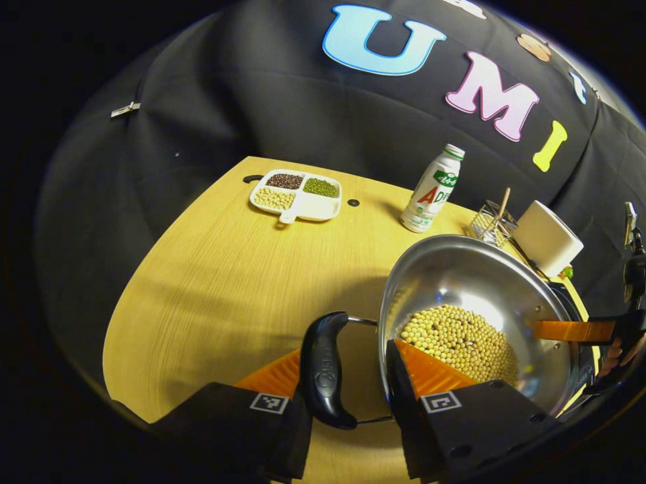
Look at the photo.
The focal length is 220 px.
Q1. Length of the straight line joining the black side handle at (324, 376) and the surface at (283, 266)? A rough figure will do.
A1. 8 inches

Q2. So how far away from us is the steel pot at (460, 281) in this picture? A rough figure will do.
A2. 8 inches

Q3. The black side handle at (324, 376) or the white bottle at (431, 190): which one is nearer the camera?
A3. the black side handle

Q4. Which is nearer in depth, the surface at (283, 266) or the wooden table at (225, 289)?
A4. the wooden table at (225, 289)

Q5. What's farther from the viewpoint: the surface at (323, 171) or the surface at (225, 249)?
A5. the surface at (323, 171)

